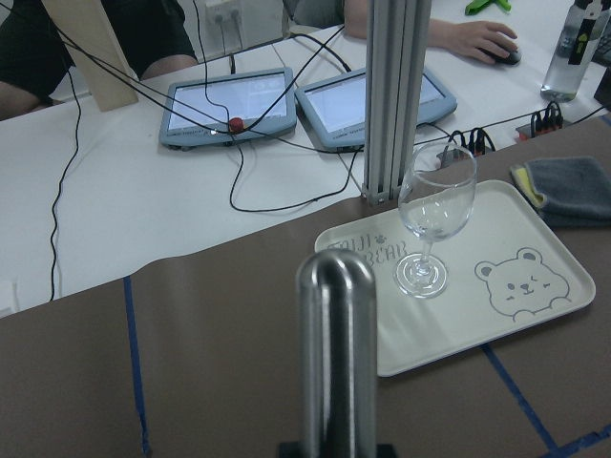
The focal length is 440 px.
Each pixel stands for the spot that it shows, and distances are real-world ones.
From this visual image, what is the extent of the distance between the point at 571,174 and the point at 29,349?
791 mm

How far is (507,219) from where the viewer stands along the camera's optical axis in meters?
0.628

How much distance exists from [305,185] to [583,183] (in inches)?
18.10

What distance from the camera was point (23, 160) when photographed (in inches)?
39.00

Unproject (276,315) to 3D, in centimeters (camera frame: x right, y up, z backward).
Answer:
(-3.8, -10.7, -56.9)

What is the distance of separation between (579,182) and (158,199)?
2.375ft

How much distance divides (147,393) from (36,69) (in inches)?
39.26

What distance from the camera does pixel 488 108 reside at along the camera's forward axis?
944mm

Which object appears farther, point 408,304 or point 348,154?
point 348,154

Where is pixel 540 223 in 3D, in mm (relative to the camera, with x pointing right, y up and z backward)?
(323, 11, -611)

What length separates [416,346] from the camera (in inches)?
20.57

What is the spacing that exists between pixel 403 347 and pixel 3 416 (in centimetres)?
47.9

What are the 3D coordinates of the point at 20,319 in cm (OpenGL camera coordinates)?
(-39.0, -12.0, -60.4)

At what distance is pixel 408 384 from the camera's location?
498mm

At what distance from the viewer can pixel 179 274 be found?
0.626m

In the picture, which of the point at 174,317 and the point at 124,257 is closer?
the point at 174,317

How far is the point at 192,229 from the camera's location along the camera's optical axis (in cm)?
81.6

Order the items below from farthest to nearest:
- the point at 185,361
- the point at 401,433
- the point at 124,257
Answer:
the point at 124,257, the point at 185,361, the point at 401,433

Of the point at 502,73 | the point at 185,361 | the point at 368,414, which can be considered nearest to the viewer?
the point at 368,414

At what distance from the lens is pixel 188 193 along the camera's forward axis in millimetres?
879

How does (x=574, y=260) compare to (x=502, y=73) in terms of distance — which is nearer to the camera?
(x=574, y=260)

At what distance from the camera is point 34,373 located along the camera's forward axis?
551 millimetres

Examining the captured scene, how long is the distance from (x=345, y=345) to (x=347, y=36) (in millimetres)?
1213
